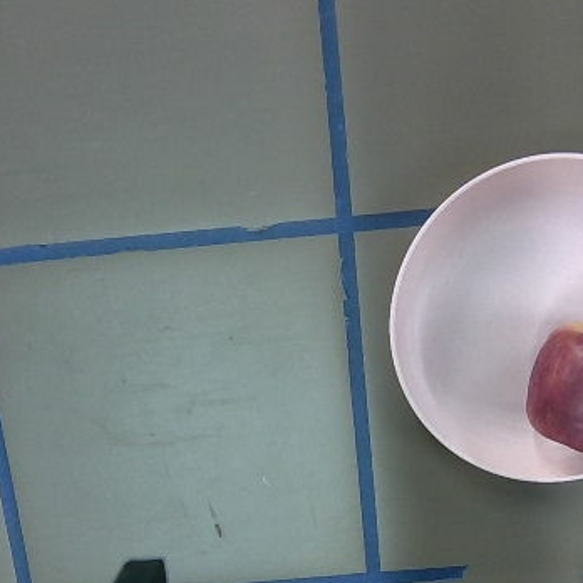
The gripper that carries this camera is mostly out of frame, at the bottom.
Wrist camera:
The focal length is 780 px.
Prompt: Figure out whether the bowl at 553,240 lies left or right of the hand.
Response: right

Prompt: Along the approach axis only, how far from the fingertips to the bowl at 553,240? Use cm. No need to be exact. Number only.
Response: 34

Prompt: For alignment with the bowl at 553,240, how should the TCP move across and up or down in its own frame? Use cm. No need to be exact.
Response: right 11; up 6

